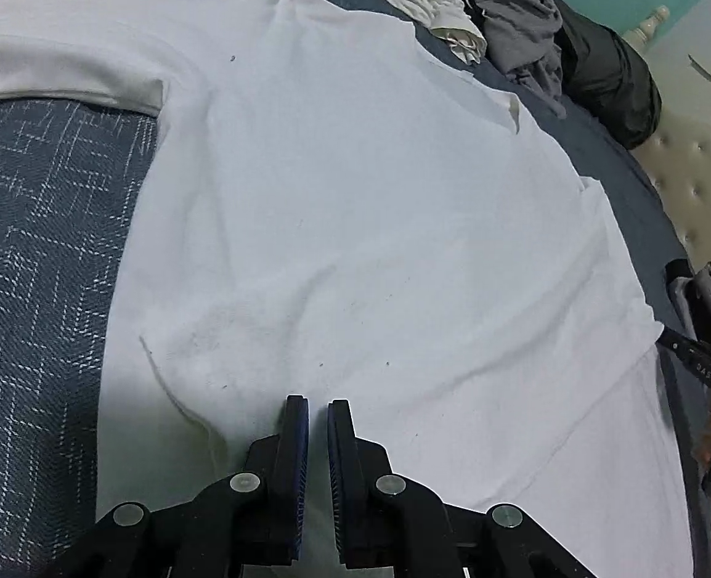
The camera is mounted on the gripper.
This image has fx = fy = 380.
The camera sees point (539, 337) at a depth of 186 millimetres.
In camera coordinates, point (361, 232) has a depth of 149 millimetres.
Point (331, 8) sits 246 millimetres from the camera.
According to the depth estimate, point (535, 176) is 300 millimetres from the camera.
